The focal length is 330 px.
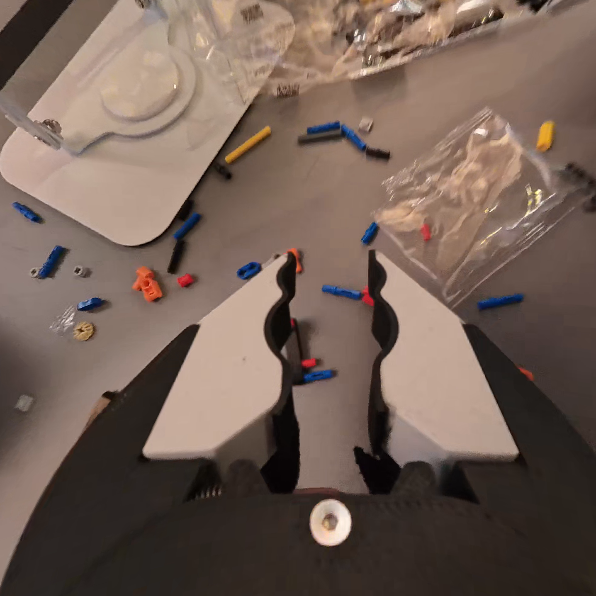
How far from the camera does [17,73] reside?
1.035 ft

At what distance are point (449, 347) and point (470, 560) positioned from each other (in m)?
0.047

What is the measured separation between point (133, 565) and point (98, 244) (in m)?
0.250

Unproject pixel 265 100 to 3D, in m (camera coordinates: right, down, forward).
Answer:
(-0.022, -0.149, 0.253)

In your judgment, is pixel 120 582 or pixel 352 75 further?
pixel 352 75

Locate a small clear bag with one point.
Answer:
[473,202]

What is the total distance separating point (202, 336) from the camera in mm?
93

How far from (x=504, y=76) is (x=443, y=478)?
0.269 m

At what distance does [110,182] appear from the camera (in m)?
0.262

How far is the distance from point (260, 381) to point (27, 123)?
258 mm

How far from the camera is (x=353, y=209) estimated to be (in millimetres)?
219

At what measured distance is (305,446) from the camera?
7.61 inches

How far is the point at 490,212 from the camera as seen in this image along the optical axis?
19.7 centimetres

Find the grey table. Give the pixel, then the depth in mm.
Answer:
(580, 323), 172 mm

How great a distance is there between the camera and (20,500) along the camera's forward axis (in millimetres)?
225

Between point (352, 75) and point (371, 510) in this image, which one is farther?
point (352, 75)

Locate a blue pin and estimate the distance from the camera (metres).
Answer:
(340,291), 0.204 metres

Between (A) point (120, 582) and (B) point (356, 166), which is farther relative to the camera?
(B) point (356, 166)

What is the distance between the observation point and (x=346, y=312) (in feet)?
0.671

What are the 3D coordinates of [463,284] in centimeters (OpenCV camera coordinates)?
(10.1, -0.8, 19.2)
